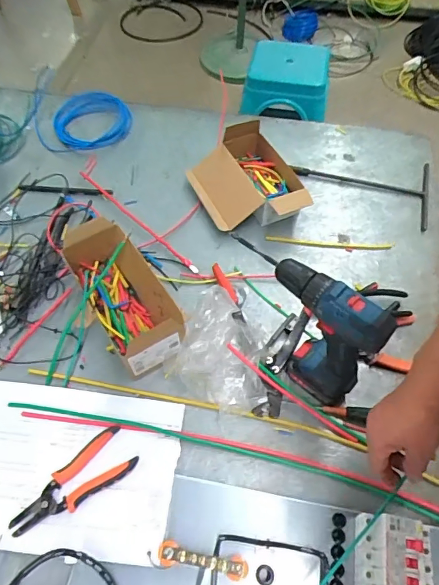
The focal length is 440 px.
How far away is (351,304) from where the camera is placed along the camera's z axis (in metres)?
0.506

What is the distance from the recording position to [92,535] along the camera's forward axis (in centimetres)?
55.1

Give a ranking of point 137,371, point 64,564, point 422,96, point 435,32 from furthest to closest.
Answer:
point 435,32
point 422,96
point 137,371
point 64,564

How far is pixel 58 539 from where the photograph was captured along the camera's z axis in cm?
54.9

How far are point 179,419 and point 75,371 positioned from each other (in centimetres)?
18.1

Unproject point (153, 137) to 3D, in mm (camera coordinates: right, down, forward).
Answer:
(-144, -338, 968)

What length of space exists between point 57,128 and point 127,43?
5.657ft

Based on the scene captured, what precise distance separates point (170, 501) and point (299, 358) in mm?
264

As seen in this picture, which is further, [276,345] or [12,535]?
[276,345]

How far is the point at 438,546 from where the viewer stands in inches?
21.62

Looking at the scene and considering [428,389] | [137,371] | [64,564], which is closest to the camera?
[428,389]

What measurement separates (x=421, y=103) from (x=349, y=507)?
2.087 m

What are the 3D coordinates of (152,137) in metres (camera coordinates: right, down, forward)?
(-0.147, -0.338, 0.968)

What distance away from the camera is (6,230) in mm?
837

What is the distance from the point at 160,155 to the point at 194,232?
0.233m

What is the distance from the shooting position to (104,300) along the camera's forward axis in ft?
2.348

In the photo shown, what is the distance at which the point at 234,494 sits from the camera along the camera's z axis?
587 mm

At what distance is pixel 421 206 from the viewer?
87.2 cm

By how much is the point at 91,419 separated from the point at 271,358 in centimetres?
27.7

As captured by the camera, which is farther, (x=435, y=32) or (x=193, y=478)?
(x=435, y=32)

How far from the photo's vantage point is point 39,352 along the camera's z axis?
0.709m

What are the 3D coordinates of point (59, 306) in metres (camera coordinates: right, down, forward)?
(-0.260, 0.023, 0.723)

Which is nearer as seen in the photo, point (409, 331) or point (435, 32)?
point (409, 331)
